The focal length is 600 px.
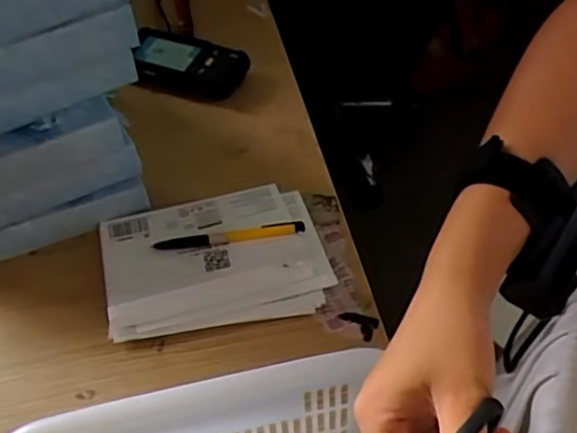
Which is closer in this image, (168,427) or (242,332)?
(168,427)

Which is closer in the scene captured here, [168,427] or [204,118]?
[168,427]

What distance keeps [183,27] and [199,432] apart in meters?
0.60

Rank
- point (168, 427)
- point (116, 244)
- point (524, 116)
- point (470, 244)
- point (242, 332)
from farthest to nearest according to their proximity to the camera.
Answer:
point (116, 244)
point (242, 332)
point (168, 427)
point (524, 116)
point (470, 244)

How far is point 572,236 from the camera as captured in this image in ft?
1.14

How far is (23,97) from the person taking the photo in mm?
505

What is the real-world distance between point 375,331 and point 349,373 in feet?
0.46

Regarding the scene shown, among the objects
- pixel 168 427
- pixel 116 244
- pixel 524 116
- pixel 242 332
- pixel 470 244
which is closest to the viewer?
pixel 470 244

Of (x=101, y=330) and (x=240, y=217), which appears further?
(x=240, y=217)

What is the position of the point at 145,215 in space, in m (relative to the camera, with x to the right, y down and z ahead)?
(-0.142, -0.001, 0.599)

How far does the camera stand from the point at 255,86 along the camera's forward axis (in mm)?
730

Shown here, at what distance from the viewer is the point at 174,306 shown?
0.51m

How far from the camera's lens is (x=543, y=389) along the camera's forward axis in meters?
0.37

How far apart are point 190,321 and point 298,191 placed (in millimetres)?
184

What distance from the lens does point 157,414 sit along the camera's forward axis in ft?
1.22

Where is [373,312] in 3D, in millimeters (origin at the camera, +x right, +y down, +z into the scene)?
(76, 86, 531)

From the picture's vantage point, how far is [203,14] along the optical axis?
0.94m

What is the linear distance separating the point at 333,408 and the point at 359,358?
0.04m

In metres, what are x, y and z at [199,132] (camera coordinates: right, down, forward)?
(-0.101, -0.096, 0.686)

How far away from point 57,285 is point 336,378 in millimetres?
303

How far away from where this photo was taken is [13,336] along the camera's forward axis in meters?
0.52

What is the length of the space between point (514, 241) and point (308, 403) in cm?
17.4

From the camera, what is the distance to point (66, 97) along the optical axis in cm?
52.9
